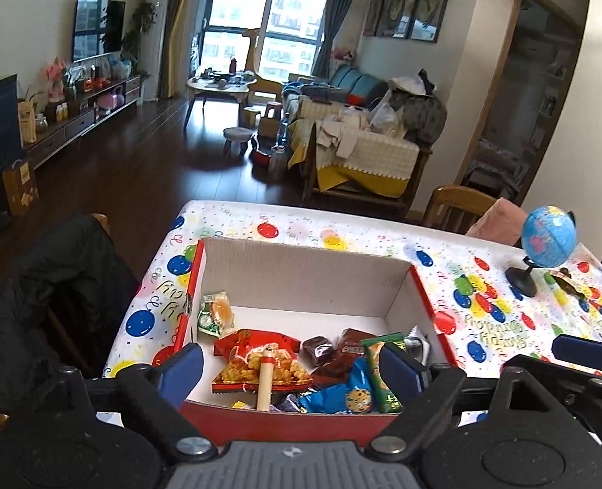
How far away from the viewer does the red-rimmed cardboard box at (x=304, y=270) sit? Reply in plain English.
The red-rimmed cardboard box at (x=304, y=270) sits 42.9 cm from the camera.
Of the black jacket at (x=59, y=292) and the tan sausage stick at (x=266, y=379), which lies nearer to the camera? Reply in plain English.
Of the black jacket at (x=59, y=292) and the tan sausage stick at (x=266, y=379), the camera is closer to the tan sausage stick.
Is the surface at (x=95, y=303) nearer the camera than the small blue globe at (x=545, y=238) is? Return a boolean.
true
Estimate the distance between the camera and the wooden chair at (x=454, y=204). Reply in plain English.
The distance between the camera and the wooden chair at (x=454, y=204) comes out to 105.6 cm.
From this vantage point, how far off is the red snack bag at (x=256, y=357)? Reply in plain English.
The z-distance from the camera to the red snack bag at (x=256, y=357) is 31.7 cm.
